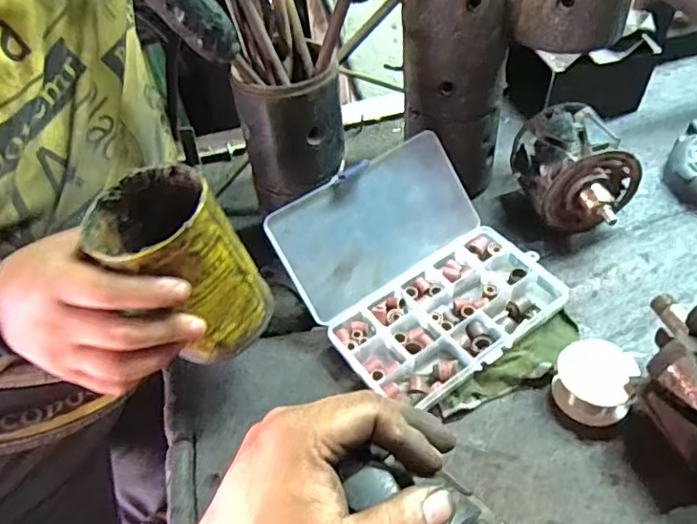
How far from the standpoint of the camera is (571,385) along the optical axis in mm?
401

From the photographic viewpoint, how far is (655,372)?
1.141ft

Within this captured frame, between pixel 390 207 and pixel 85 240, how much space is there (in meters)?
0.251

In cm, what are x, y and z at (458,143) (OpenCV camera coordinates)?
(9.8, -10.4, 49.7)

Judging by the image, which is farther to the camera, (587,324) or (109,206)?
(587,324)

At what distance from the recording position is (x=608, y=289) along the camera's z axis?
1.551ft

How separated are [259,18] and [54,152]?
17.8 centimetres

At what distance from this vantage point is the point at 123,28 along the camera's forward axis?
17.54 inches

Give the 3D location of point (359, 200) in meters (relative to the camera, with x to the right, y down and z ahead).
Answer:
(0.009, -0.052, 0.474)

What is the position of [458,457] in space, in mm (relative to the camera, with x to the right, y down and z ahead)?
(77, 136, 391)

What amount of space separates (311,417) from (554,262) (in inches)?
12.26

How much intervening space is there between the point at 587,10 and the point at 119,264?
37.3cm

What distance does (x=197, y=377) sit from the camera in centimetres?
43.4

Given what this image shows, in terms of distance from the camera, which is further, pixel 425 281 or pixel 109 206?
pixel 425 281

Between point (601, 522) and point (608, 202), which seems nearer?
point (601, 522)

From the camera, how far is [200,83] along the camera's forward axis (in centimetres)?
61.5

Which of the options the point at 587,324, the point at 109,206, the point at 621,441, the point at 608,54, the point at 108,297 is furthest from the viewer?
the point at 608,54

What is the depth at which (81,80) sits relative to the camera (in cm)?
41.1

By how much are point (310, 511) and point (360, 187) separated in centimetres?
28.6

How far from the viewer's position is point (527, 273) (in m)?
0.464

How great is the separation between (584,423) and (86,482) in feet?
1.533

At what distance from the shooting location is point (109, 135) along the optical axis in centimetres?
43.7

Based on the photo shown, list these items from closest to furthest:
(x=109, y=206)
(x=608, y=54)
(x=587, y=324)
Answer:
(x=109, y=206)
(x=587, y=324)
(x=608, y=54)
